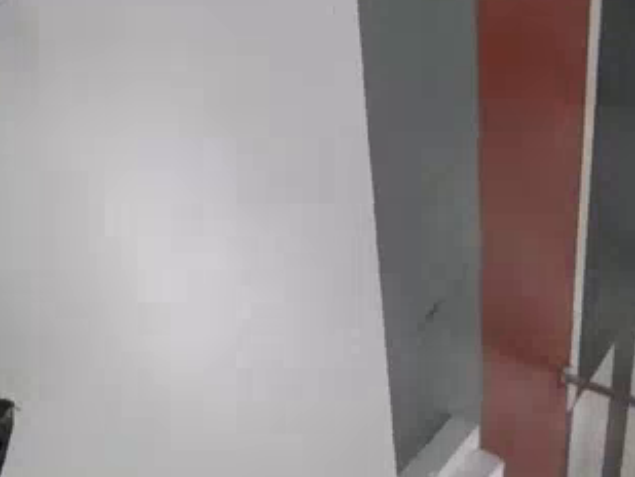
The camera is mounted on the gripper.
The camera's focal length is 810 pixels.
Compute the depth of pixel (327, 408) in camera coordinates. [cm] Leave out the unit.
45.1

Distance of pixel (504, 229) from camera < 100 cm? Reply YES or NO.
NO.

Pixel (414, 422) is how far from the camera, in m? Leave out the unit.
2.475

